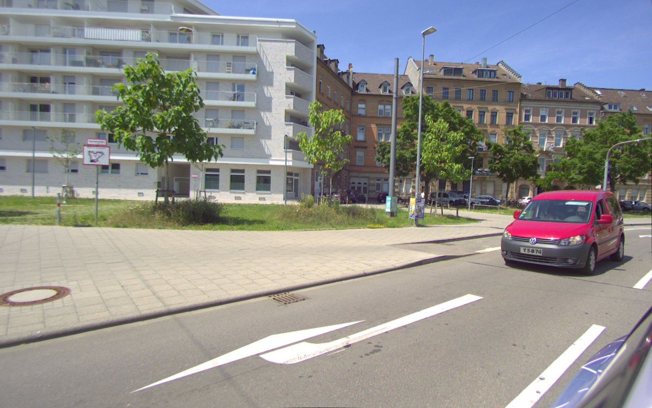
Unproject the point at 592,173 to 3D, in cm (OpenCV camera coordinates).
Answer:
(2367, -226, 2952)

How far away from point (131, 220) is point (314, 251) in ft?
22.2

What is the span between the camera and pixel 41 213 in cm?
1357

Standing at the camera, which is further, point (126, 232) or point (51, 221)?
point (51, 221)

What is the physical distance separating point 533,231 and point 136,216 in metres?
11.8

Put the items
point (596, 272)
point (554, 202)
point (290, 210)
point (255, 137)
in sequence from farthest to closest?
point (255, 137) → point (290, 210) → point (554, 202) → point (596, 272)

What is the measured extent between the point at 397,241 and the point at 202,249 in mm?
6021

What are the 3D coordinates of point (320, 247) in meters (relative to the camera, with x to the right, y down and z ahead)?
(-0.04, 1.16, 8.65)

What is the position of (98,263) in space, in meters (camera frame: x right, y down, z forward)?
(-3.99, 1.08, 6.01)

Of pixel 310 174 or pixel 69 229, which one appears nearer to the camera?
pixel 69 229

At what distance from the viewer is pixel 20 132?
35.1 metres

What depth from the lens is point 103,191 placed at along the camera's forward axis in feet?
118

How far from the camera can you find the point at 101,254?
6691 mm

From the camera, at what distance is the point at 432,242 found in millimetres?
11463

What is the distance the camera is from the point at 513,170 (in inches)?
1429

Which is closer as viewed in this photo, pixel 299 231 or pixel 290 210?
pixel 299 231

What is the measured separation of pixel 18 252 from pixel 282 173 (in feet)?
98.8

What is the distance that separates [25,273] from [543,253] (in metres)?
9.56

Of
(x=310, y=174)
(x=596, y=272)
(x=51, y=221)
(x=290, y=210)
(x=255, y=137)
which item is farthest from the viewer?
(x=310, y=174)

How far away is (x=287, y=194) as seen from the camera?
3744 cm

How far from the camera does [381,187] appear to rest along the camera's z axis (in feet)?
170

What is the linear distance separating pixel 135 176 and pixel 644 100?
2989 inches

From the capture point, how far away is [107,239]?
816 centimetres
